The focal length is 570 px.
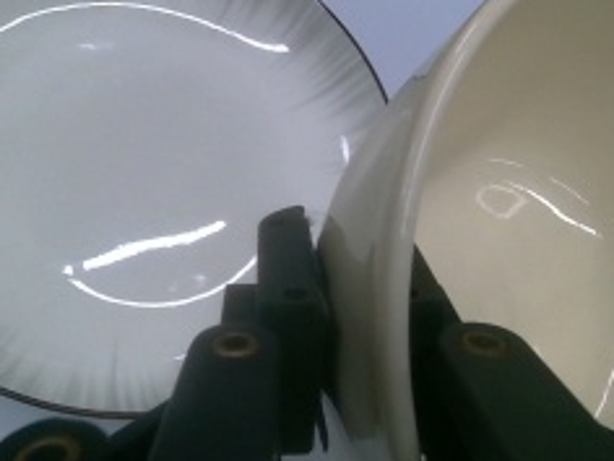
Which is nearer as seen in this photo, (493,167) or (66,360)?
(493,167)

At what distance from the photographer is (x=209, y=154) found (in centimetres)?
20.1

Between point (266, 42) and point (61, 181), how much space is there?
9.3 cm

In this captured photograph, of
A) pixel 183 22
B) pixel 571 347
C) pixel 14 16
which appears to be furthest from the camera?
pixel 183 22

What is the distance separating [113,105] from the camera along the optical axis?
0.19 metres

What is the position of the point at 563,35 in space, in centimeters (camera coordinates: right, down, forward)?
(4.3, -3.3, 9.7)

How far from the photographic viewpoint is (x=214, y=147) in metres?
0.20

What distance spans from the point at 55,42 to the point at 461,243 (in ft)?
0.51

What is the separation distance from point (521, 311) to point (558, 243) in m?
0.02

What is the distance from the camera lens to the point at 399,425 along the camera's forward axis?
66 millimetres

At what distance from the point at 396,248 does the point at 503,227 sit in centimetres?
6.6

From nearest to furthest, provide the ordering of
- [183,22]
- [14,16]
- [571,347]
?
[571,347] < [14,16] < [183,22]

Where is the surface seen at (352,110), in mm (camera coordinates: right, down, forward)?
(17, -45, 211)

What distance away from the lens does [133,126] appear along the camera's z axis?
19.4 cm

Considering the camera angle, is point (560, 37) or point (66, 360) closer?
point (560, 37)

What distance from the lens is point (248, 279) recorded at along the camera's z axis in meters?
0.19

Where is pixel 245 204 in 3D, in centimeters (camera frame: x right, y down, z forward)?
(-2.2, -0.9, 19.9)

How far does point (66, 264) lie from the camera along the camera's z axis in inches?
6.64

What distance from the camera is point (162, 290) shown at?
17.8 cm

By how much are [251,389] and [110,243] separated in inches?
5.17

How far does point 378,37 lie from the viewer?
0.862 ft

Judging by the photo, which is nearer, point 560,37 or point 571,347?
point 560,37

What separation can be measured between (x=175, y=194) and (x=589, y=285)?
127 millimetres
